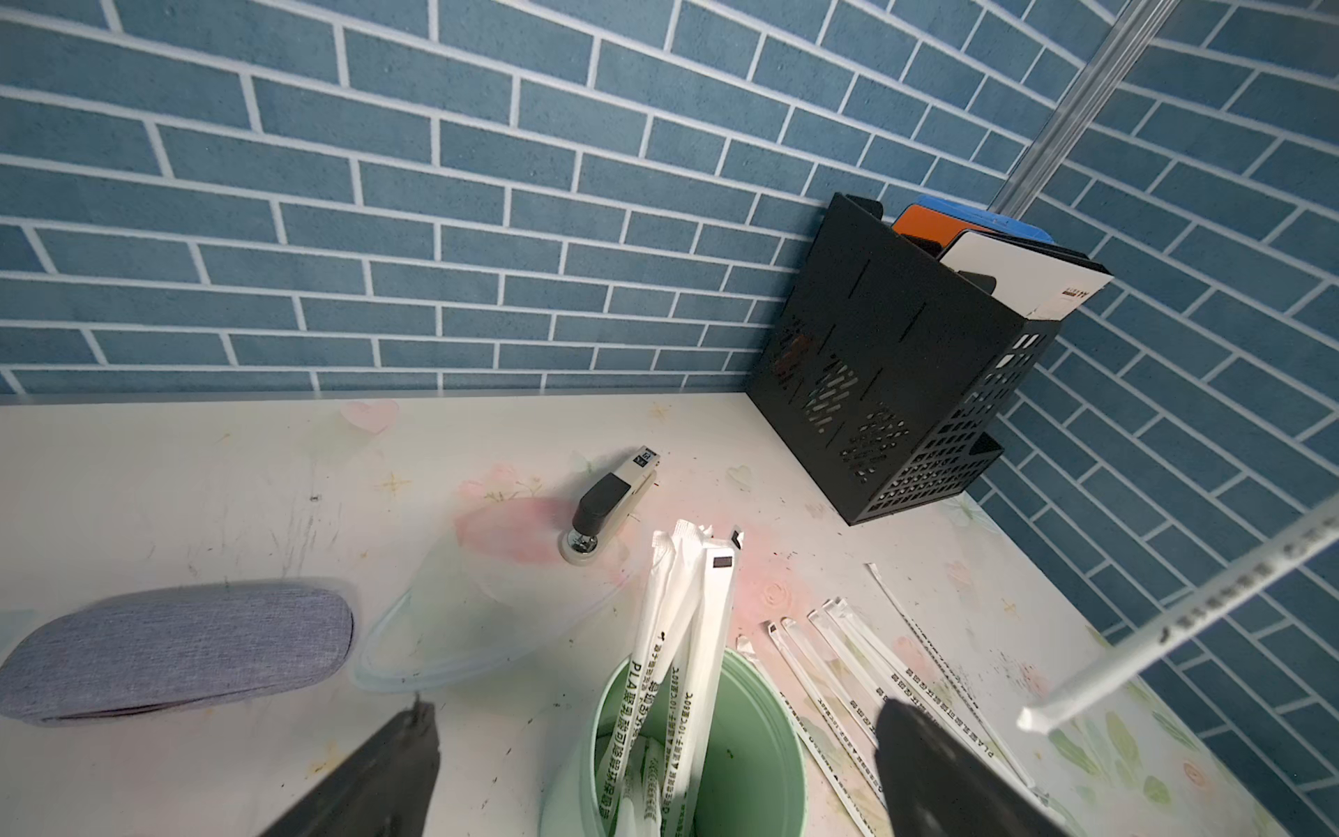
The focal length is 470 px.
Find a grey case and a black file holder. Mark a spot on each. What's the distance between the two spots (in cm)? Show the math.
Grey case: pixel (174, 651), depth ≈ 27.8 cm
Black file holder: pixel (899, 376), depth ≈ 51.1 cm
Difference in the image plane ≈ 58.2 cm
Depth difference = 51.1 − 27.8 = 23.3 cm
Total distance = √(difference in the image plane² + depth difference²) = √(58.2² + 23.3²) = 62.7 cm
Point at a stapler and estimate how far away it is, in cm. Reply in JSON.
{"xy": [612, 499], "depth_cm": 42.7}
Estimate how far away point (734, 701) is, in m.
0.26
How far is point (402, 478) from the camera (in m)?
0.44
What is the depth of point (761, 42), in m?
0.44
